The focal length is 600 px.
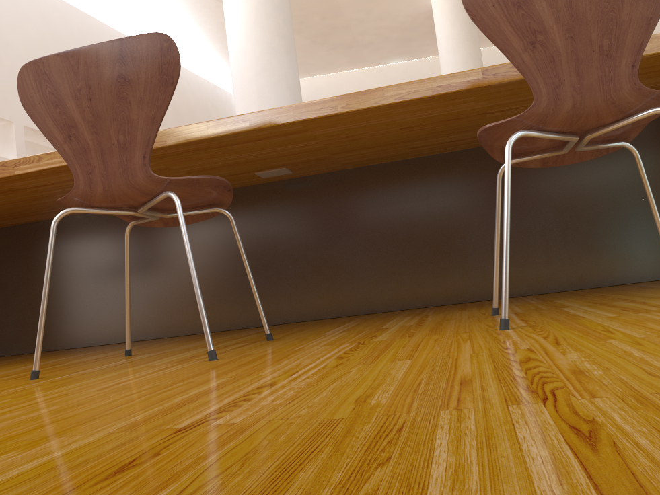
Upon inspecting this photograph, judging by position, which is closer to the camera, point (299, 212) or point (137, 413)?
point (137, 413)

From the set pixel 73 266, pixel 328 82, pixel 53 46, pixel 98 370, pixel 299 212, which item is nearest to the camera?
pixel 98 370

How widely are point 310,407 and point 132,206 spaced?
93 centimetres

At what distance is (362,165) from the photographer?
2.25 m

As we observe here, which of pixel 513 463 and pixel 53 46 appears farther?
pixel 53 46

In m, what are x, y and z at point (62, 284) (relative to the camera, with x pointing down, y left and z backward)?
(0.15, 1.13, -2.53)

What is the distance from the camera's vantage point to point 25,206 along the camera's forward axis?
2.22 meters

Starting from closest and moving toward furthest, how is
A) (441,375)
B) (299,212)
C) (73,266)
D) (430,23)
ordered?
(441,375) < (299,212) < (73,266) < (430,23)

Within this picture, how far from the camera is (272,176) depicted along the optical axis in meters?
2.24

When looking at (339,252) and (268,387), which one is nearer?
(268,387)

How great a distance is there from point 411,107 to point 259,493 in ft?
4.44

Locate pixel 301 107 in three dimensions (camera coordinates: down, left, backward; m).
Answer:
(-0.37, 0.07, -1.57)

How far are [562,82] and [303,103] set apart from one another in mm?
693

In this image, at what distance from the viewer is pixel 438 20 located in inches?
241

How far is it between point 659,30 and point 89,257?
7360 mm

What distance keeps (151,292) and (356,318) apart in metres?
0.90

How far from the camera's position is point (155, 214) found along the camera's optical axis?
1.42 metres

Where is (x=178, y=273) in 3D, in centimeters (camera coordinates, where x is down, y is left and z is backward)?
(10, 61, -242)

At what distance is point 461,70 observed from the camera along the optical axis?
19.6 ft

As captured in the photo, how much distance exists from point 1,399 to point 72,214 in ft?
5.46

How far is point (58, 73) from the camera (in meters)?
1.29

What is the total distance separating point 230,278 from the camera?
2.36m

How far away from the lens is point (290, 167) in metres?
2.13
